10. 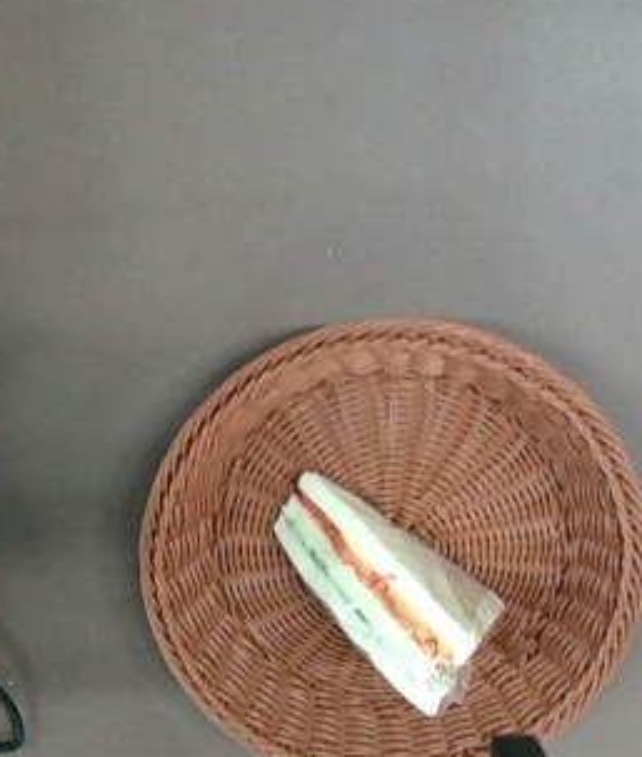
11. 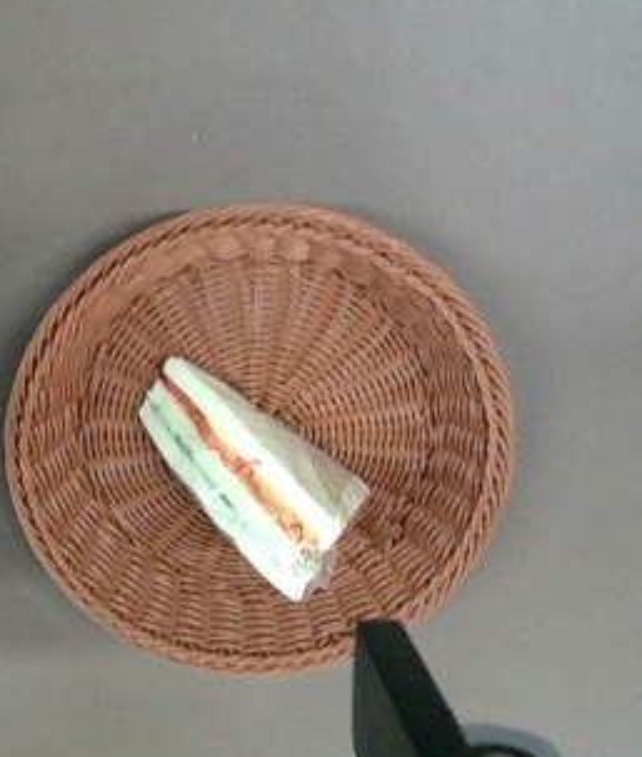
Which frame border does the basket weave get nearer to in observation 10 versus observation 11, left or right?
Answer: right
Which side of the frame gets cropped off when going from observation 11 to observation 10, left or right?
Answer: right
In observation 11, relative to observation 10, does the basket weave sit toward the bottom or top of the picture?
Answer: top
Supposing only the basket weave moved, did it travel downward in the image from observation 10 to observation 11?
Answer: no
